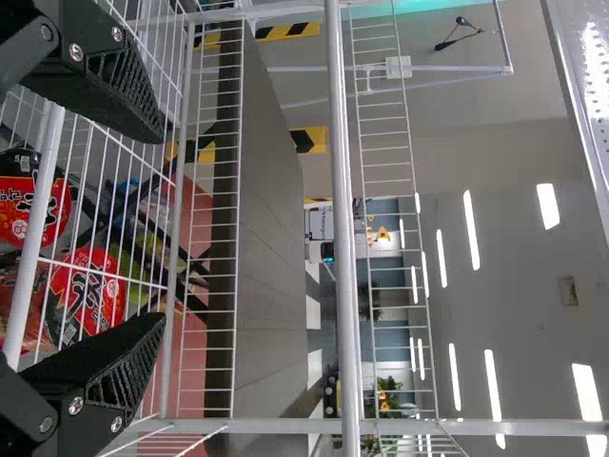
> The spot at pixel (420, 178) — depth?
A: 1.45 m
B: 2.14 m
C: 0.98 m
B
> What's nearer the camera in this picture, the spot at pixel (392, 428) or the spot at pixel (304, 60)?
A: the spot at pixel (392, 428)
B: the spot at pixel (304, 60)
A
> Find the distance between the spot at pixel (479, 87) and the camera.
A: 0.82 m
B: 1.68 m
B
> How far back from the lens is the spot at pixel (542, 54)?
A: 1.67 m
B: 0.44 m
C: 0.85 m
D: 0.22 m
A
